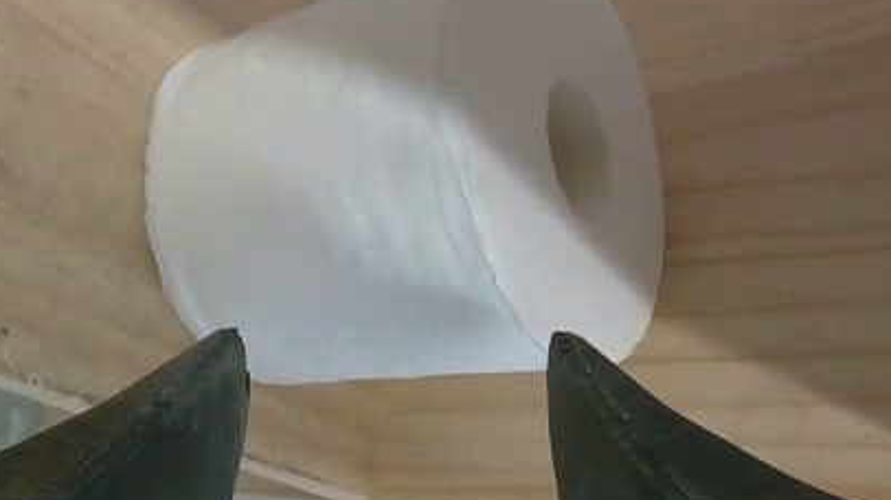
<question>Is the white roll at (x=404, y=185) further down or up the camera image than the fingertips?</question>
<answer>up</answer>
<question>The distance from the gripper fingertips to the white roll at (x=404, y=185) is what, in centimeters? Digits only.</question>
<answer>4.3</answer>
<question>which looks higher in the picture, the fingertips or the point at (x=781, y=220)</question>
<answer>the point at (x=781, y=220)</answer>
